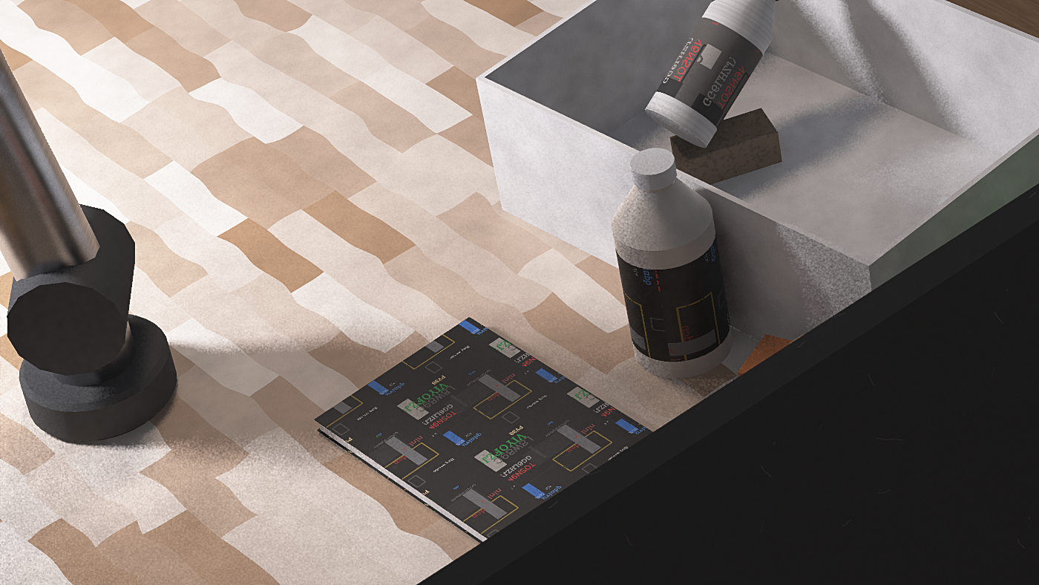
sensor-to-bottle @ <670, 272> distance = 2.44 m
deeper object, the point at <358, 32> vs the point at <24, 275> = the point at <358, 32>
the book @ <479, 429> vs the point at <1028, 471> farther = the book @ <479, 429>
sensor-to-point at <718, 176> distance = 2.65 m
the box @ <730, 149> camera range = 2.64 m
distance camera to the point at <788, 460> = 1.65 m
